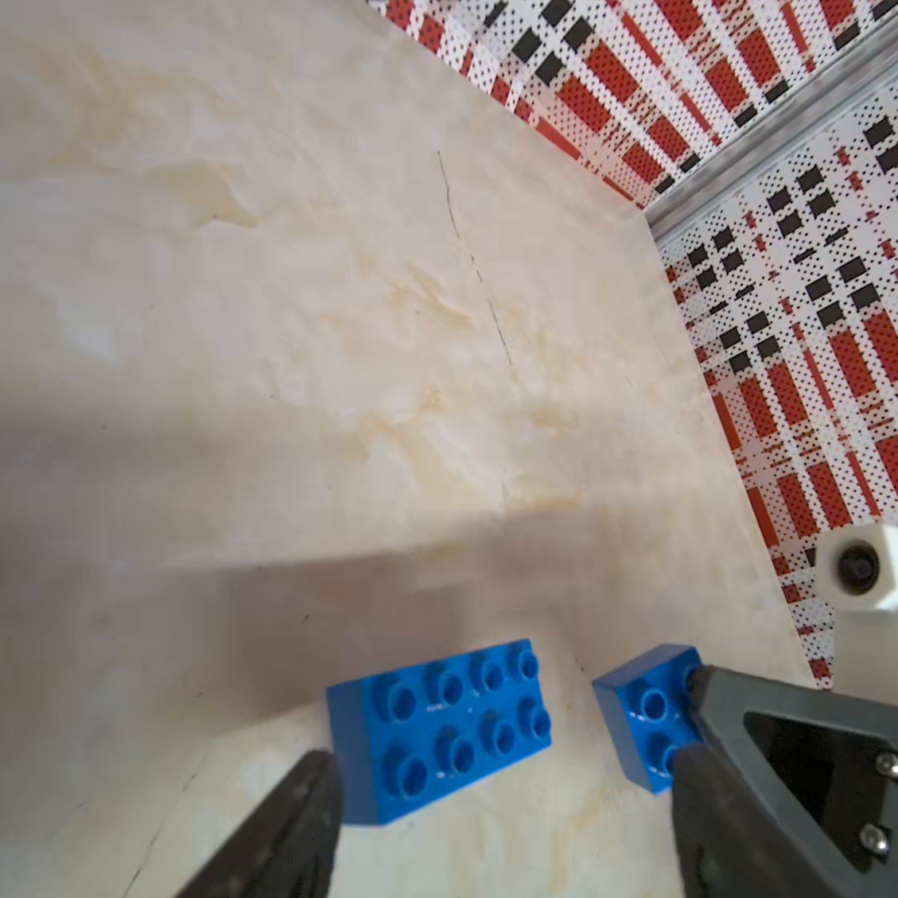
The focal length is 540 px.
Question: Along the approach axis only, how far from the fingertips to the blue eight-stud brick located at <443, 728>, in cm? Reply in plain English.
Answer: The forward offset of the blue eight-stud brick located at <443, 728> from the gripper's fingertips along the gripper's axis is 4 centimeters.

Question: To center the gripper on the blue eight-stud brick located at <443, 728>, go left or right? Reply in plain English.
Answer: Horizontally, the blue eight-stud brick located at <443, 728> is offset from the gripper to the left.

